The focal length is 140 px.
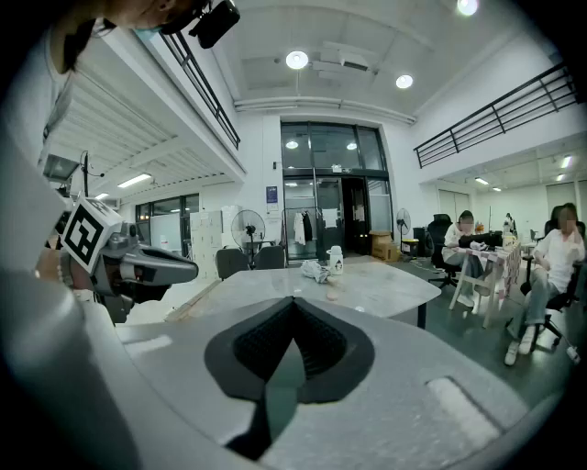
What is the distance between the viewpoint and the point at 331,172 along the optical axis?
3760 millimetres

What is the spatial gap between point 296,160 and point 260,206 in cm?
173.3

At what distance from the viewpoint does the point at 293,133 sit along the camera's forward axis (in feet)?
12.456

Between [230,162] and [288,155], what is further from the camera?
[288,155]

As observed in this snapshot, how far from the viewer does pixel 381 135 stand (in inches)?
148.96

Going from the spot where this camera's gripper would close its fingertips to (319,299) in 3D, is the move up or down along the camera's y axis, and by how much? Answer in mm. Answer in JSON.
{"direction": "down", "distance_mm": 259}

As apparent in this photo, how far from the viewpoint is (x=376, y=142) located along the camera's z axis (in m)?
3.960

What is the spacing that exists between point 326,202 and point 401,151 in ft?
10.604

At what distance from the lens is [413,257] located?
2.978 meters

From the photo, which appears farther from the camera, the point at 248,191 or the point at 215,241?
the point at 248,191

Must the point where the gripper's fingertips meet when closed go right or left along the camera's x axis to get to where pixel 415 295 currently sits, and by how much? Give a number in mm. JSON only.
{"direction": "right", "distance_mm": 534}

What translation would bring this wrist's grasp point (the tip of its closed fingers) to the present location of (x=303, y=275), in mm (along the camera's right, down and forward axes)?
(67, 254, 769)

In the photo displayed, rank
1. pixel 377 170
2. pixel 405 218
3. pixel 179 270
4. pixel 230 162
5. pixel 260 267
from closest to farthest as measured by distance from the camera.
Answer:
pixel 179 270
pixel 260 267
pixel 230 162
pixel 405 218
pixel 377 170

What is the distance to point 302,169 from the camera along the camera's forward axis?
3.731 m

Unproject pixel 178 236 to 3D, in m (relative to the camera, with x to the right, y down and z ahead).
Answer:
(-3.584, 0.231, 3.559)

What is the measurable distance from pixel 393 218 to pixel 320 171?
8.887ft

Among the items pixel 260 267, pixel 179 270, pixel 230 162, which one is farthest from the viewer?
pixel 230 162

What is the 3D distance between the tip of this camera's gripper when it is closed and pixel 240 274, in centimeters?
95.5

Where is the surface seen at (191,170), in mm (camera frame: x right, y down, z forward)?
(-2525, -1444, 2793)

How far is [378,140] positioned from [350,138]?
106.5cm

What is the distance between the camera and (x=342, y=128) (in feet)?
12.804

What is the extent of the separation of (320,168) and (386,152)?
2.411 meters

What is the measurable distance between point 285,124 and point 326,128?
4.407 ft

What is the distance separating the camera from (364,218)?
3.938 m

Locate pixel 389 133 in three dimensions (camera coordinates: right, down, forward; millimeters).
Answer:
(3217, -3218, 3558)

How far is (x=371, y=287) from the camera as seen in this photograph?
61.1 cm

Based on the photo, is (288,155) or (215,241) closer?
(215,241)
